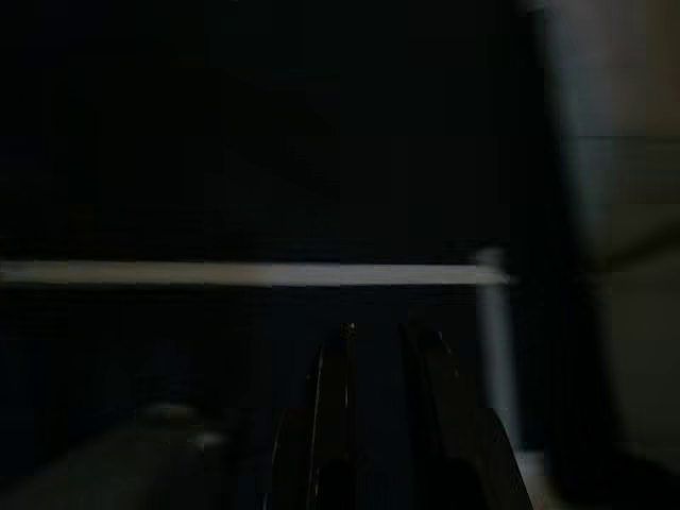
In this image, the depth of the spot at 635,43 is roughly 81.7 centimetres.
As far as I can tell, the spot at 334,387 is 7.9 centimetres from the camera.
Given the spot at 442,387 and the spot at 538,486, the farther one from the lens is the spot at 538,486.
